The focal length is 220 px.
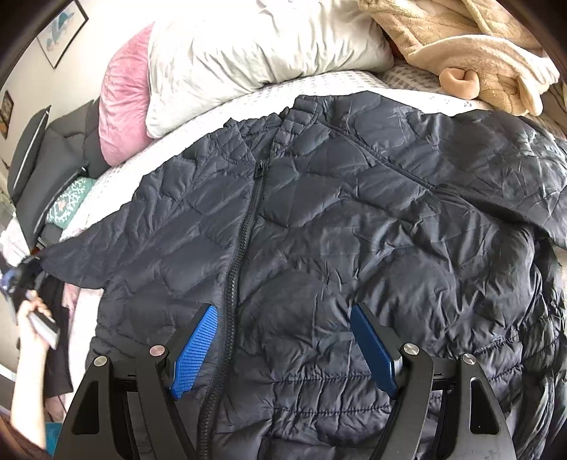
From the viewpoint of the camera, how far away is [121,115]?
0.588 metres

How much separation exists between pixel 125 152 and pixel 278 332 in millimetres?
988

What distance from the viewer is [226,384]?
0.452 ft

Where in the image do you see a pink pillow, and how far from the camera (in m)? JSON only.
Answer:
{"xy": [122, 103], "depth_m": 0.561}

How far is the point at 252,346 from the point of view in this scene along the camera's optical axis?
0.499 ft

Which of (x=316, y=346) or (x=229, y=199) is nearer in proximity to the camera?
(x=316, y=346)

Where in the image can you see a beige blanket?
[471,46]

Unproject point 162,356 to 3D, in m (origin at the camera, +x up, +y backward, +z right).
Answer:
(-0.042, -0.065, -0.046)

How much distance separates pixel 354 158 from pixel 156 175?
30.6 centimetres

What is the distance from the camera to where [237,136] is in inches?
11.61

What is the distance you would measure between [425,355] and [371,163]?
0.601 feet

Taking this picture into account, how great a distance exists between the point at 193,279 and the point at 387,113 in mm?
295

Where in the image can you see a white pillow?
(255, 46)

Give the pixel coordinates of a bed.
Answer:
[200,120]

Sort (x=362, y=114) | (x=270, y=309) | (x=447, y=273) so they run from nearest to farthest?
(x=447, y=273) → (x=270, y=309) → (x=362, y=114)

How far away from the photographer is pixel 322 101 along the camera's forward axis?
0.861 feet

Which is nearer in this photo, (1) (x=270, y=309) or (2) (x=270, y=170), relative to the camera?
(1) (x=270, y=309)

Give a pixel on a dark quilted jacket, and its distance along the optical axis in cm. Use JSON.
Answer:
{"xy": [337, 219], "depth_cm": 17.5}

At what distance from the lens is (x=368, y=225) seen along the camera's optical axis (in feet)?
0.523

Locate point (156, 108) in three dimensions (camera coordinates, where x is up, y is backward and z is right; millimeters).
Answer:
(442, -516, -419)

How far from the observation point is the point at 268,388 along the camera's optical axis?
0.127 m

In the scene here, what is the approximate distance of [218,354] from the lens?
15.8 centimetres
